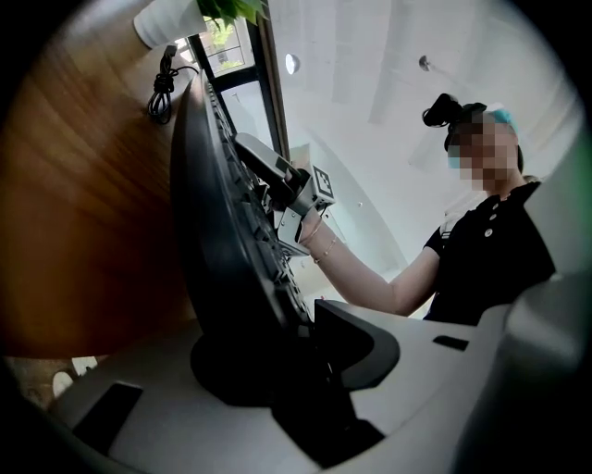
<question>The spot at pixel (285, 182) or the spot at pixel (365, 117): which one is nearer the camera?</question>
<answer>spot at pixel (285, 182)</answer>
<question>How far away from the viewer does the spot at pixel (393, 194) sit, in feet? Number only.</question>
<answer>6.7</answer>
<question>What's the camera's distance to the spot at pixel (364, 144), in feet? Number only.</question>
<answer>8.0</answer>
